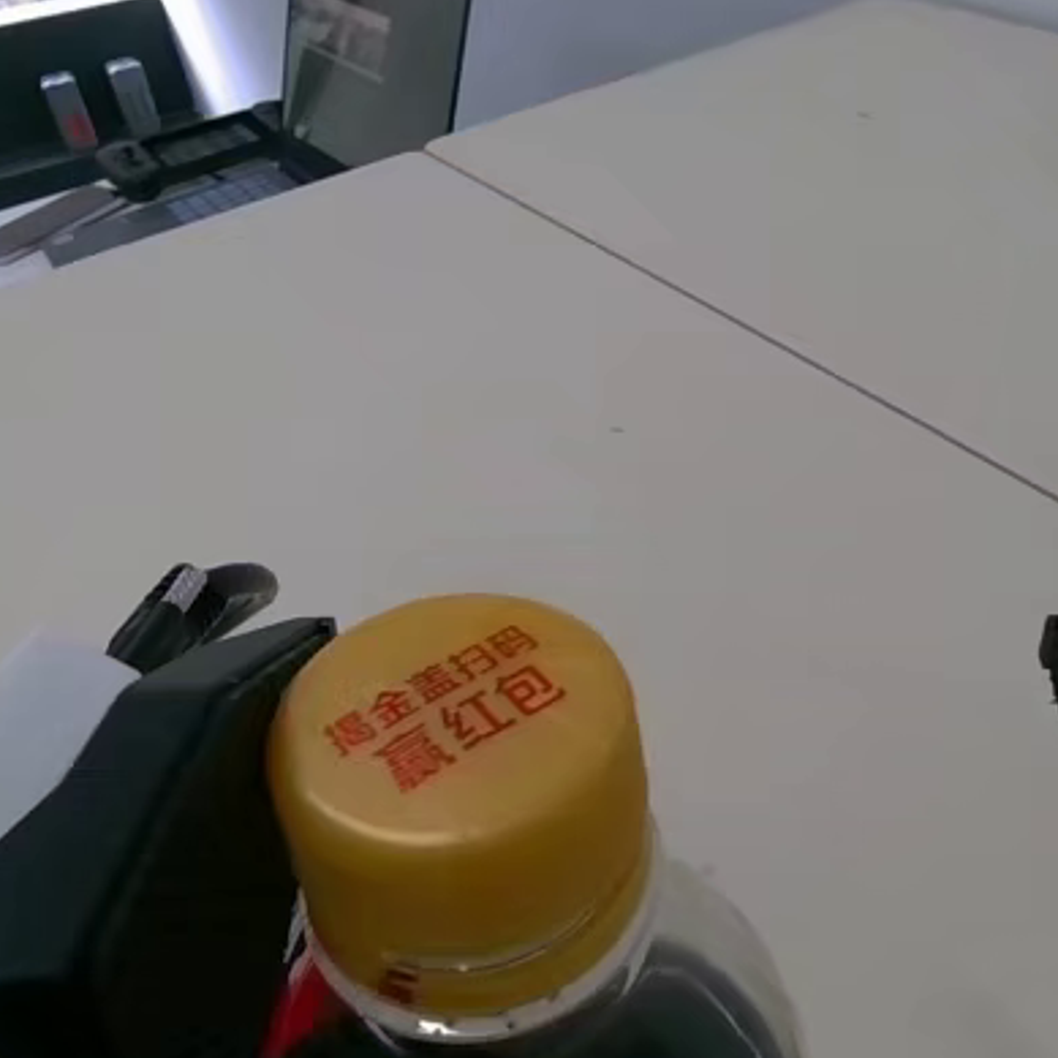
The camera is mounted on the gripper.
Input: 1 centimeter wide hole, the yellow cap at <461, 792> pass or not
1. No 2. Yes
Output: 1
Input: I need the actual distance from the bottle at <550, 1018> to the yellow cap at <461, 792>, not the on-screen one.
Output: 2.5 centimeters.
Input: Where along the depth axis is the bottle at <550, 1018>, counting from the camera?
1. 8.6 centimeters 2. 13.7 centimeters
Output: 1
